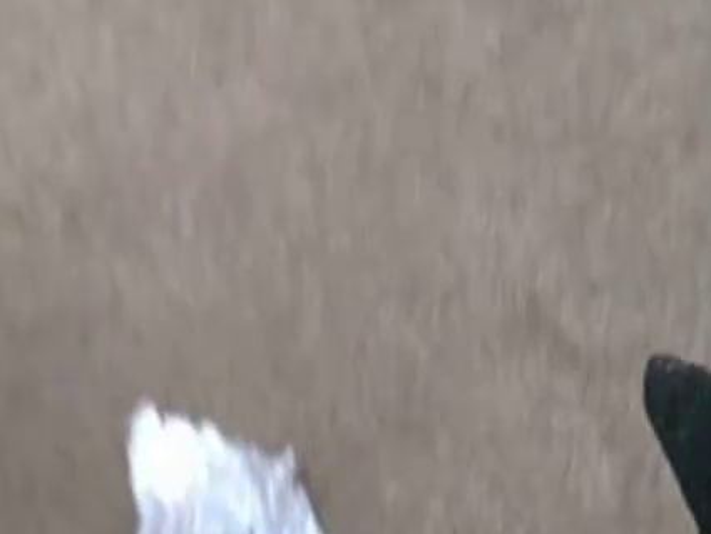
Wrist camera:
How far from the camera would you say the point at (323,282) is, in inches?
The point at (323,282) sits about 9.7 in away.
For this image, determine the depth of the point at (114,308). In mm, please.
The point at (114,308) sits about 229 mm away.
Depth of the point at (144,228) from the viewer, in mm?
239 mm, roughly.
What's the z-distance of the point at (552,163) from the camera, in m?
Close to 0.278 m.
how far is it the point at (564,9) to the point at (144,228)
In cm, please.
Close to 15.7 cm.
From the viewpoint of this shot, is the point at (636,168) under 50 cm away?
yes
